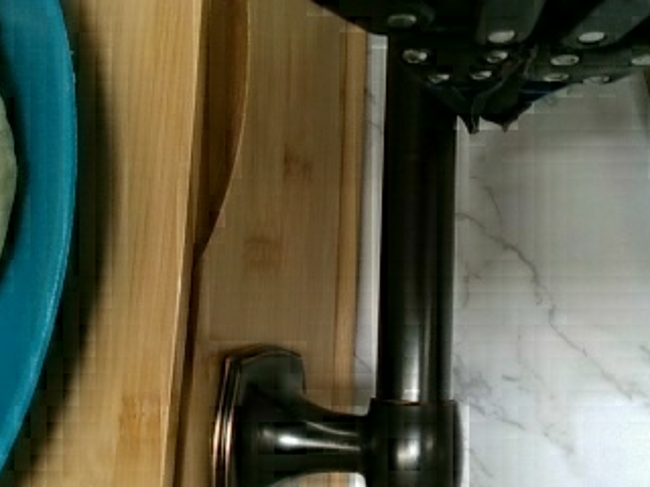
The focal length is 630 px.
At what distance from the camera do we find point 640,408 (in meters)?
0.20

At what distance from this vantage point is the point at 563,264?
21.8 centimetres

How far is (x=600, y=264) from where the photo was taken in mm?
213

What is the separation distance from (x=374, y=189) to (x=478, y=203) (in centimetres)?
4.0

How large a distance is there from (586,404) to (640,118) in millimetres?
101

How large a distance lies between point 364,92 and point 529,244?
85 mm

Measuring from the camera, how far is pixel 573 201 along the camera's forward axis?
219 mm

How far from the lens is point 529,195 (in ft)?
0.74

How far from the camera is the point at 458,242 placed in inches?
9.25

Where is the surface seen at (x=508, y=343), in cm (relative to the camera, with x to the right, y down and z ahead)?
(6.6, 3.6, 22.4)

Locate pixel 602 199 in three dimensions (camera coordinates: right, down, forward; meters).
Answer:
(0.097, -0.015, 0.215)

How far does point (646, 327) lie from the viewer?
20.5 centimetres

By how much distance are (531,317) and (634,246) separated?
42 millimetres

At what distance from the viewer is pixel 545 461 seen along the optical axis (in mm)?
215

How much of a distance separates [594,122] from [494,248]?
0.06 metres

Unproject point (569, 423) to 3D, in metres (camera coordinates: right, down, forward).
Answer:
(0.084, 0.062, 0.213)

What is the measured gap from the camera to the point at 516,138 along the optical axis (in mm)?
229
